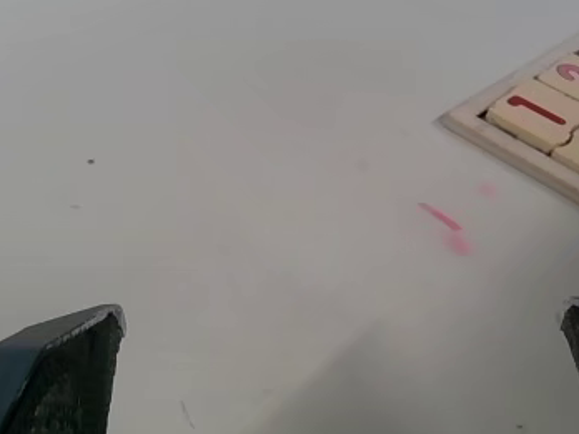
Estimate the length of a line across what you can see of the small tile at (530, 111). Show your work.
Physical size ≈ 2.7 cm
Opposite edges: (503, 98), (572, 132)
Size in pixels = √((572 − 503)² + (132 − 98)²) = 77 px
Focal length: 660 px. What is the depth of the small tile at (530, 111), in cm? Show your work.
Distance from the camera = focal length × physical size ÷ size in pixels = 660 × 2.7 ÷ 77 = 23.1 cm
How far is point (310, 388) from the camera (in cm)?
14.5
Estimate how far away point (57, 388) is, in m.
0.075
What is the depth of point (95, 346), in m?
0.090
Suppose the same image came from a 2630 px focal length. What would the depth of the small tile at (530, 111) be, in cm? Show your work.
Distance from the camera = focal length × physical size ÷ size in pixels = 2630 × 2.7 ÷ 77 = 92.2 cm
